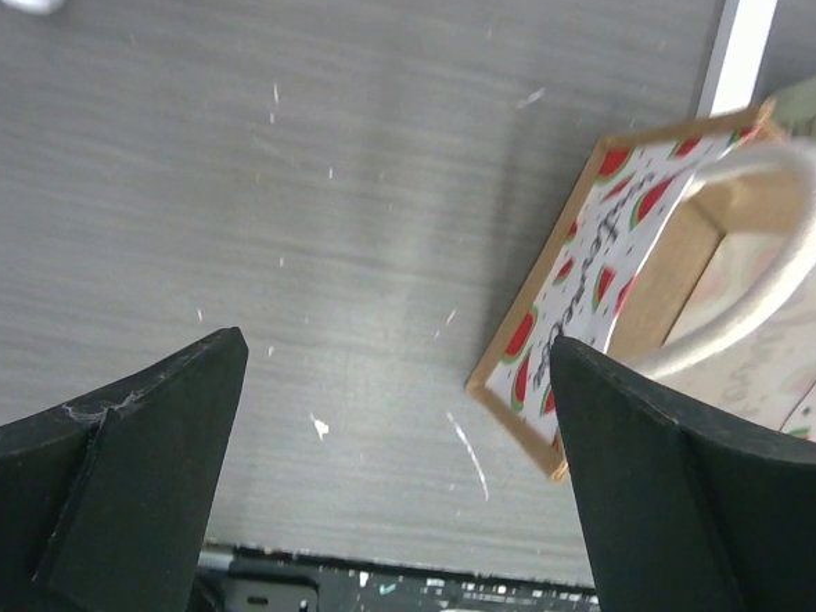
The lateral move that lines the hand up with the canvas bag at (631, 220) is 129 millimeters to the right.
The TCP must translate sideways to align with the cream looped handle at (812, 161), by 138 millimeters to the right.
Along the gripper's pointing direction, the canvas bag at (631, 220) lies ahead of the fingertips by 140 millimeters.
